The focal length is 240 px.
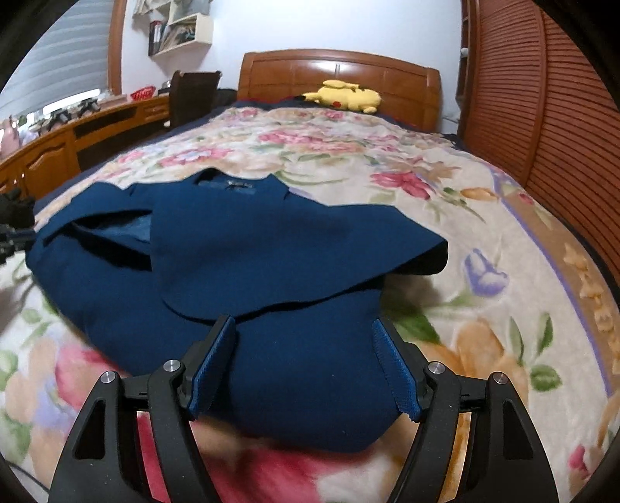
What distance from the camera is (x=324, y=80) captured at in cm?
133.0

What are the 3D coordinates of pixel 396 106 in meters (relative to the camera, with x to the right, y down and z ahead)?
(0.636, -1.028, 1.306)

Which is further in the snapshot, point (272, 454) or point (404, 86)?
point (404, 86)

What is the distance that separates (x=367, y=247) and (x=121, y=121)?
5.485 feet

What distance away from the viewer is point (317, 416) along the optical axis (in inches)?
3.41

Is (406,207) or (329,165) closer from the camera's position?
(406,207)

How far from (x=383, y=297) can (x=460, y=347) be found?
3.26 inches

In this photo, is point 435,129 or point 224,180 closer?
point 224,180

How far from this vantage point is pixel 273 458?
0.324 ft

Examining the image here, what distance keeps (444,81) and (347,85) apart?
0.791m

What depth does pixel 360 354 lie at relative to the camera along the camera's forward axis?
4.15 inches

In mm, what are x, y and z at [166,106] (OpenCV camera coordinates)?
(-1029, -1126, 1309)

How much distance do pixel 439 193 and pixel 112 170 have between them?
881 mm

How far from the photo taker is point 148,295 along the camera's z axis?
131 millimetres

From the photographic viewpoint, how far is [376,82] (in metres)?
1.263

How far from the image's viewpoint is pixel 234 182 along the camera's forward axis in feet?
1.167

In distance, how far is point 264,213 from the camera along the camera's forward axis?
161 millimetres
